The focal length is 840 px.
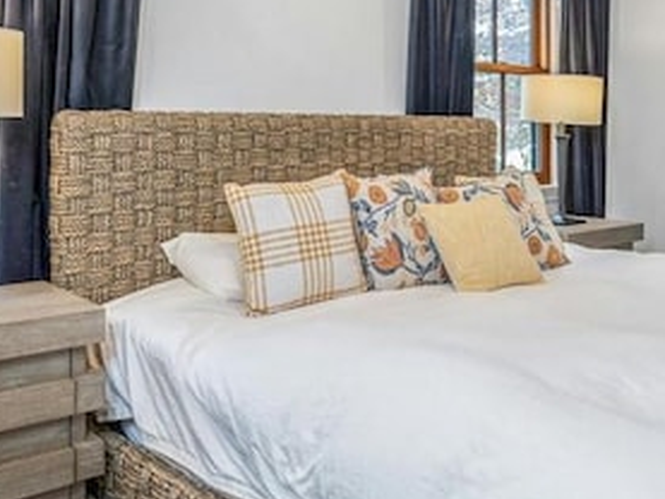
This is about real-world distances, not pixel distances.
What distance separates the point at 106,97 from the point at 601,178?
3.02 meters

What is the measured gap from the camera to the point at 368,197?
285 cm

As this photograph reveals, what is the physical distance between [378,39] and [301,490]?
260 cm

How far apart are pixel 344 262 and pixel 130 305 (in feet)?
2.15

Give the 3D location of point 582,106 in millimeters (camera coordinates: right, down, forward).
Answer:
(1295, -741, 4198)

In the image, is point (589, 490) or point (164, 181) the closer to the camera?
point (589, 490)

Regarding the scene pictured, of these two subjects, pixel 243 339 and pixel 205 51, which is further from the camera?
pixel 205 51

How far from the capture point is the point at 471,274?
8.84ft

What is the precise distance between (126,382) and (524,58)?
320cm

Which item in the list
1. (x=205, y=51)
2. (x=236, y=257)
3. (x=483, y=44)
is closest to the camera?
(x=236, y=257)

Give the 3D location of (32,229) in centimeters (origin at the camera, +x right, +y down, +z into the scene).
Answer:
(-96, -7, 288)

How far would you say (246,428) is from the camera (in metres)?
1.95

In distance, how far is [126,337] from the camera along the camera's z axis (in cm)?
251

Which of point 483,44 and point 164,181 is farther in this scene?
point 483,44

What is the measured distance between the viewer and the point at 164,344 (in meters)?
2.33

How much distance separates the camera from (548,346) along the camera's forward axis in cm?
187

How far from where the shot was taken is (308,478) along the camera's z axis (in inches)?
68.9

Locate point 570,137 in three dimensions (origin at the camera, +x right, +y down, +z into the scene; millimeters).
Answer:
(1364, -640, 4658)

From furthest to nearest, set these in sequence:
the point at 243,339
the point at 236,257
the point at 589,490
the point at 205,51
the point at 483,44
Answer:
1. the point at 483,44
2. the point at 205,51
3. the point at 236,257
4. the point at 243,339
5. the point at 589,490

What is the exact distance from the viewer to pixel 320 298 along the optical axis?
8.54 feet

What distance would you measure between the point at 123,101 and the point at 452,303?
141 centimetres

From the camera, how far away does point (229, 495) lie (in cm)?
208

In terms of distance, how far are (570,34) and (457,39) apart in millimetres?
987
